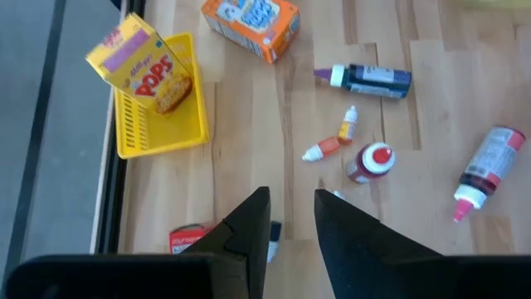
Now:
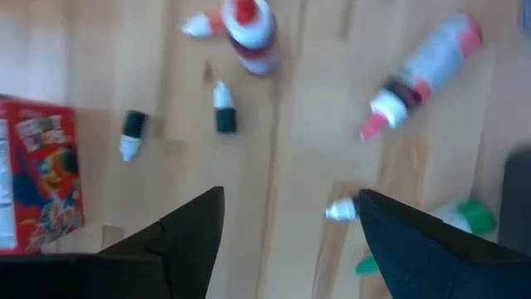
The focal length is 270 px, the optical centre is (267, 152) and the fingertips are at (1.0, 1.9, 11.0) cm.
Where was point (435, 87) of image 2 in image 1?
[503, 177]
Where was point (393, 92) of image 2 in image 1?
[470, 185]
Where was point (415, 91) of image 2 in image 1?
[488, 182]
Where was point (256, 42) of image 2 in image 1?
[384, 171]
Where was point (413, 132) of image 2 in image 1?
[493, 210]
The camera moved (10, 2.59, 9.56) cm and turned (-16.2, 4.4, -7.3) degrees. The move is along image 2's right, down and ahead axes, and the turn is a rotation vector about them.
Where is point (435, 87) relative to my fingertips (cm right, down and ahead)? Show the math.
Same point in image 1: (503, 177)
Lens distortion: small
Without the rotation = (503, 177) rotated by (16.2, -4.4, 7.3) degrees = (468, 128)
Parallax in y = 128 - 87 = 41 px
Pixels from centre = 128 - 152 = -24 px
Depth = (focal length × move down - pixels from centre × move ahead) / parallax = (270 × 2.59 - (-24) × 9.56) / 41 = (699.3 - (-229.44)) / 41 = 928.74 / 41 = 22.7 cm
Right of the camera ≈ 14.3 cm
Down from the camera ≈ -5.5 cm
Offset = (right, down, depth) - fingertips = (14.3, -5.5, 22.7) - (1.0, 1.9, 11.0) = (13.3, -7.4, 11.7) cm
Would the fingertips close on that exact spot? no
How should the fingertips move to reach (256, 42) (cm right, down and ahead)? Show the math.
Same point in image 1: (384, 171)
Lens distortion: small
Without the rotation = (384, 171) rotated by (16.2, -4.4, 7.3) degrees = (363, 108)
Parallax in x = 363 - 256 = 107 px
Pixels from centre = 363 - 267 = 96 px
Depth = (focal length × move right - pixels from centre × move ahead) / parallax = (270 × 10 - 96 × 9.56) / 107 = (2700 - 917.76) / 107 = 1782.24 / 107 = 16.7 cm
Right of the camera = (x - centre x) × depth / focal length = (256 - 267) × 16.7 / 270 = -0.7 cm
Down from the camera = (y - centre y) × depth / focal length = (42 - 152) × 16.7 / 270 = -6.8 cm
Offset = (right, down, depth) - fingertips = (-0.7, -6.8, 16.7) - (1.0, 1.9, 11.0) = (-1.7, -8.7, 5.7) cm
Would the fingertips close on that exact spot? no
